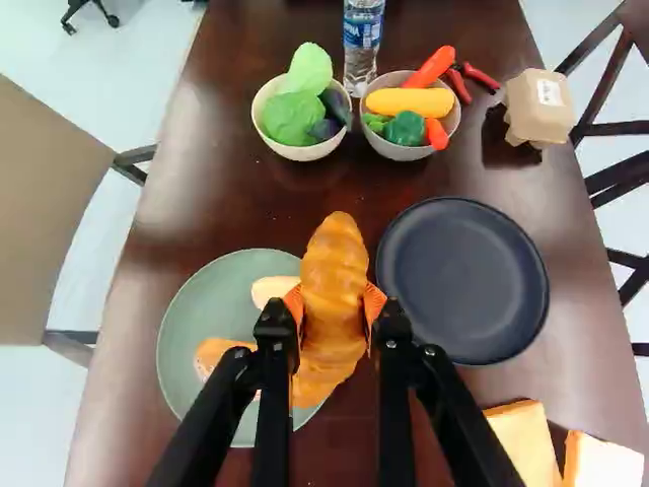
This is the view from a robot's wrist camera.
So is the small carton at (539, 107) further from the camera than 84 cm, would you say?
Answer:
No
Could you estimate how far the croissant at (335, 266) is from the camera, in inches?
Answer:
Looks like 6.3 in.
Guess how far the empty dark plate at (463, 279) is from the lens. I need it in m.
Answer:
Estimated at 0.369 m.
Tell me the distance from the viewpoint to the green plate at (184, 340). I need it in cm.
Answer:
It's roughly 34.3 cm from the lens.
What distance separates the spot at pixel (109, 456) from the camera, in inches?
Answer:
Somewhere near 11.9 in.
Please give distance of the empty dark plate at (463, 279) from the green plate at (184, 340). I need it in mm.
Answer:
It comes to 423 mm.
